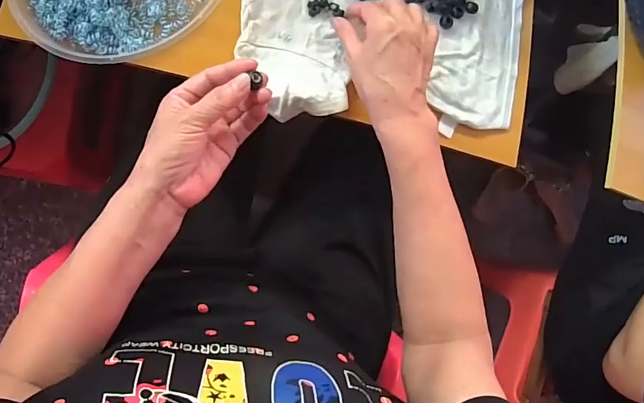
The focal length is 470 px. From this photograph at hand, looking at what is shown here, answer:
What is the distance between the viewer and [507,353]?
2.627 ft

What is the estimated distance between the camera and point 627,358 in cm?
49.4

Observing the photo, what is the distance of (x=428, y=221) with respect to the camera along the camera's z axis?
397 millimetres

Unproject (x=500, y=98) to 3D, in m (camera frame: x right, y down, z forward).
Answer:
(0.210, -0.116, 0.516)

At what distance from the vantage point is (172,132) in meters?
0.344

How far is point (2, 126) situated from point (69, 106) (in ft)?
0.352

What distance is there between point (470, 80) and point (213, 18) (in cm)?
28.8

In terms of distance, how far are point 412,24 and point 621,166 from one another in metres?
0.364

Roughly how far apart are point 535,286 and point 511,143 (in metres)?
0.444

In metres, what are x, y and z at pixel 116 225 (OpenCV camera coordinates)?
(-0.158, 0.021, 0.341)

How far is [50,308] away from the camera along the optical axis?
1.069 ft

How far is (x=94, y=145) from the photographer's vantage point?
73.6 centimetres

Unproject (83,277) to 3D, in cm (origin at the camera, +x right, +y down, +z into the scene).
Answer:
(-18.6, 6.3, 33.5)

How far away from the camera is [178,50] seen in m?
0.423

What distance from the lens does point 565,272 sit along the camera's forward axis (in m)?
0.713

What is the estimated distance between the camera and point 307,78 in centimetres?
45.5
